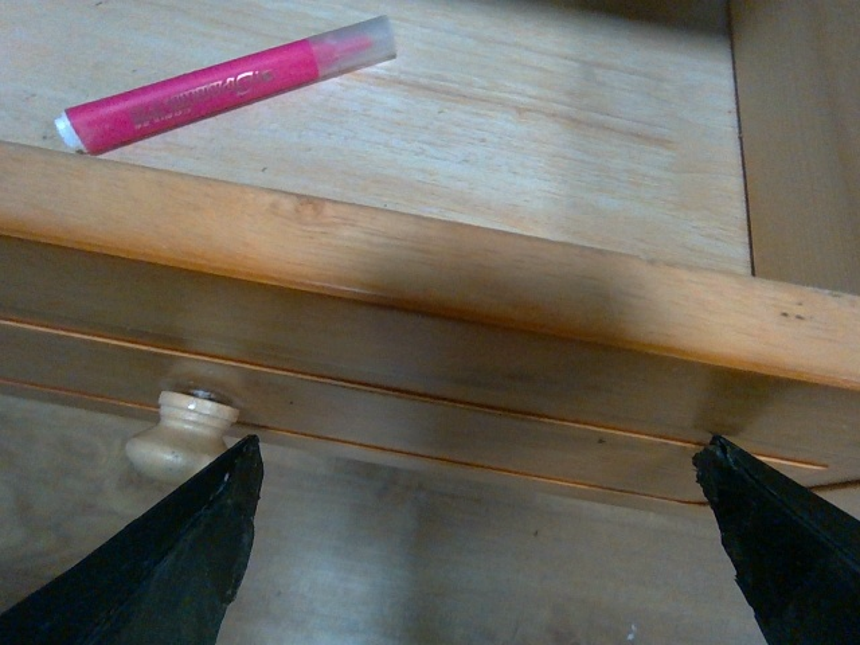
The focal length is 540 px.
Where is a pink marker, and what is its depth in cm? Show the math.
Pixel: (105, 124)
Opposite edges: (62, 137), (389, 31)
Apparent size = √((389 - 62)² + (137 - 31)²) = 344 px
True size ≈ 12.0 cm
Depth = focal length · true size / apparent size = 540 · 12.0 / 344 = 18.8 cm
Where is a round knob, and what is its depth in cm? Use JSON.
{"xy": [186, 440], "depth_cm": 11.0}
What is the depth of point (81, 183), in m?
0.068
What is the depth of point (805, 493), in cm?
7.7
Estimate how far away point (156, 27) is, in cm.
19.8
